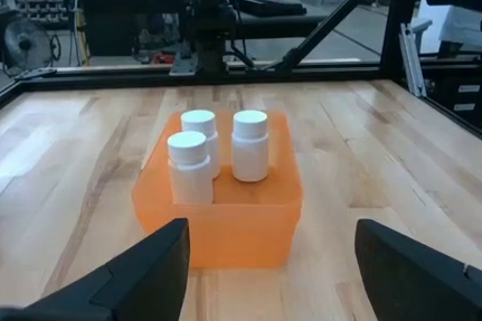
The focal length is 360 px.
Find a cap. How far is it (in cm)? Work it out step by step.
Pixel: (249, 119)
Edge pixels: (234, 124), (266, 124)
Span in the image = 266 - 234 = 32 px
Real span: about 3.3 cm
Depth = focal length * real span / span in the image = 360 * 3.3 / 32 = 37.1 cm
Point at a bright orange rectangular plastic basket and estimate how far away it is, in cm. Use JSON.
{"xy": [242, 227], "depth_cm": 26.8}
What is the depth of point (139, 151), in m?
0.48
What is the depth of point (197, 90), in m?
0.70
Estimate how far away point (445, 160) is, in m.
0.46
